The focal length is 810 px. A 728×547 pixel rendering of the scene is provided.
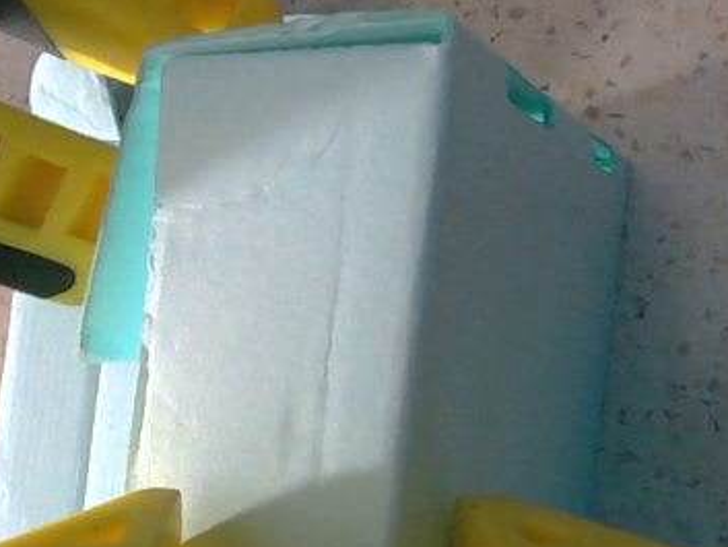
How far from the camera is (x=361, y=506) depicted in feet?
0.27

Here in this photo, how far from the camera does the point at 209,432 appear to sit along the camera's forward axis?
9.2cm

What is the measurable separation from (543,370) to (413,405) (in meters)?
0.04

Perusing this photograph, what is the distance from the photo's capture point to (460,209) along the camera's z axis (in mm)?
87

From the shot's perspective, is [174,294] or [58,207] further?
[58,207]

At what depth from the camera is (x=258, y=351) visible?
0.09m

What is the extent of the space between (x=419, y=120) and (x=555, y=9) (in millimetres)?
110

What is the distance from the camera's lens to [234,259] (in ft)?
0.30

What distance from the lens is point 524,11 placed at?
0.18 m

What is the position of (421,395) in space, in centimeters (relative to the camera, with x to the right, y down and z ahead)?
(0.6, 1.2, 8.3)

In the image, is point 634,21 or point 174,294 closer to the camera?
point 174,294

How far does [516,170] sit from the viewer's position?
102 mm

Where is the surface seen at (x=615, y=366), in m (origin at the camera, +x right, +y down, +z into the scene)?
(0.051, 0.019, 0.169)

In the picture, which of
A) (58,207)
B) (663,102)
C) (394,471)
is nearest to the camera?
(394,471)

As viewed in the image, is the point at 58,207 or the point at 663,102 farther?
the point at 663,102

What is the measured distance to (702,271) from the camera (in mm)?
162

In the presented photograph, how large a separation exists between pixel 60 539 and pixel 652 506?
0.406 ft

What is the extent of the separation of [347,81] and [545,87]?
0.337 ft

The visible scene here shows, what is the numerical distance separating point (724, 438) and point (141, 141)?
12.3cm

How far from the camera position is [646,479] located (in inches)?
6.51

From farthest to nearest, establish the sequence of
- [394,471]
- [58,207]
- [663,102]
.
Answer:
1. [663,102]
2. [58,207]
3. [394,471]

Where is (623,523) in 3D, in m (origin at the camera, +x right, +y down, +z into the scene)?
(0.052, 0.050, 0.167)
